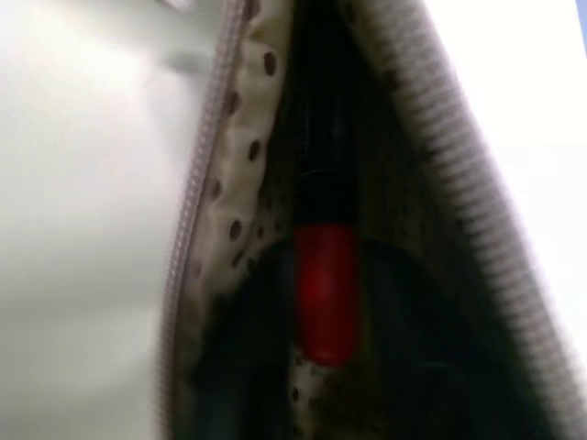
Need to know the nearer one: the spot at (192, 322) or the spot at (348, 394).
Answer:
spot at (192, 322)
Does the red marker near (322, 303) appear closer to the camera than the spot at (82, 19) in this picture? Answer yes or no.
Answer:
yes
Is it the spot at (404, 281) or the spot at (76, 259) that's closer to the camera?
Answer:
spot at (404, 281)
how far away is the spot at (50, 419) from the camera in this shot
Use millimeters. Leave out the unit.
Answer:
103
how far away is the spot at (59, 163) from the camera in this shot
Use millimeters. Leave out the unit.
Answer:
113
